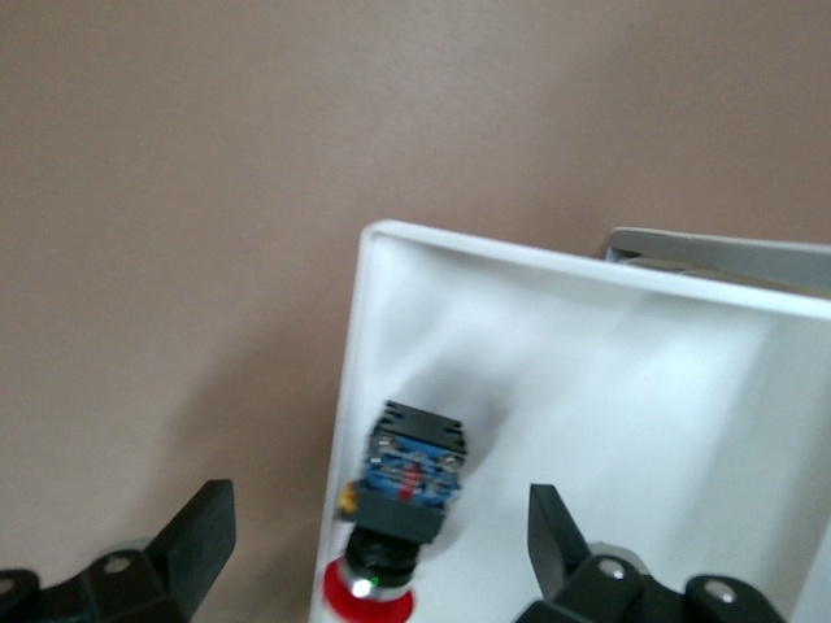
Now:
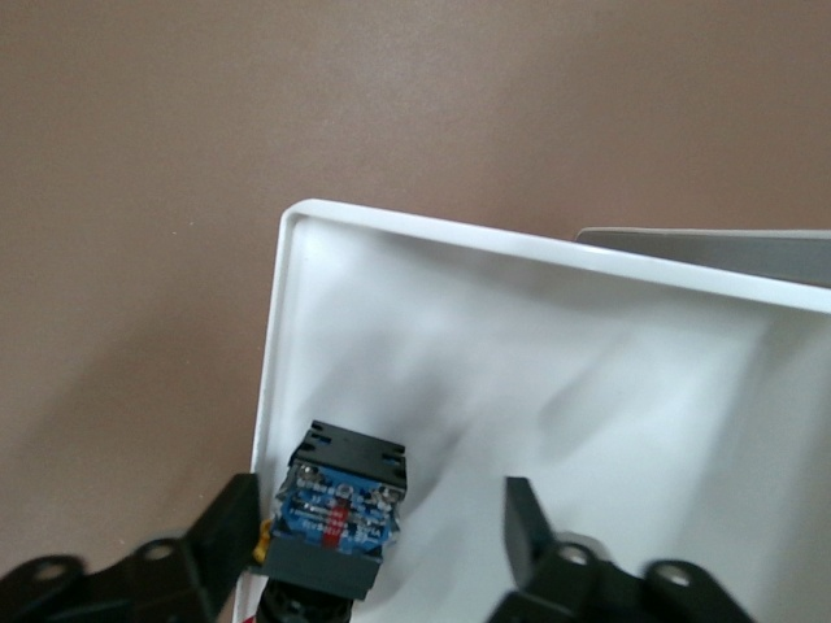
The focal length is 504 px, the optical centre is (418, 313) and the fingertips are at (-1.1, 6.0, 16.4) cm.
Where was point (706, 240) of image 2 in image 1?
[725, 247]
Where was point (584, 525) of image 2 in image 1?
[616, 489]
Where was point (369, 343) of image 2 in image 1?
[432, 337]
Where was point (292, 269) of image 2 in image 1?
[372, 275]
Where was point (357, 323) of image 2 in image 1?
[424, 320]
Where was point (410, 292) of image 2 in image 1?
[469, 295]
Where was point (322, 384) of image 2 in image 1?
[395, 371]
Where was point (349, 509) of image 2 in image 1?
[421, 470]
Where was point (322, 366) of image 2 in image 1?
[394, 356]
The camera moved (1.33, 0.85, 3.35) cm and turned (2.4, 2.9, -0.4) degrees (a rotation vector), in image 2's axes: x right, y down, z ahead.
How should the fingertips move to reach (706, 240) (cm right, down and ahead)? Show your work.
Match in image 1: (725, 247)
Lens distortion: small
Without the rotation = (725, 247) rotated by (-2.4, -2.9, 0.4) degrees = (690, 272)
Disparity in y = 272 - 240 = 32 px
Pixels from centre = 272 - 313 = -41 px
Depth = (focal length * move down - pixels from centre * move ahead) / disparity = (504 * 0.85 - (-41) * 3.35) / 32 = (428.4 - (-137.35)) / 32 = 565.75 / 32 = 17.7 cm
Right of the camera = (x - centre x) * depth / focal length = (706 - 418) * 17.7 / 504 = 10.1 cm
Down from the camera = (y - centre y) * depth / focal length = (240 - 313) * 17.7 / 504 = -2.6 cm
From the fingertips = (right, down, depth) - fingertips = (10.1, -2.6, 17.7) - (-1.1, 6.0, 16.4) = (11.2, -8.6, 1.3) cm
Is that point where the fingertips would close? no
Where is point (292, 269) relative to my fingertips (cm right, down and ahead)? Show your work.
Match in image 1: (372, 275)
Lens distortion: small
Without the rotation = (372, 275) rotated by (-2.4, -2.9, 0.4) degrees = (346, 296)
Disparity in x = 346 - 292 = 54 px
Pixels from centre = 346 - 418 = -72 px
Depth = (focal length * move right - pixels from centre * move ahead) / disparity = (504 * 1.33 - (-72) * 3.35) / 54 = (670.32 - (-241.2)) / 54 = 911.52 / 54 = 16.9 cm
Right of the camera = (x - centre x) * depth / focal length = (292 - 418) * 16.9 / 504 = -4.2 cm
Down from the camera = (y - centre y) * depth / focal length = (269 - 313) * 16.9 / 504 = -1.5 cm
From the fingertips = (right, down, depth) - fingertips = (-4.2, -1.5, 16.9) - (-1.1, 6.0, 16.4) = (-3.1, -7.5, 0.5) cm
Is that point where the fingertips would close? no
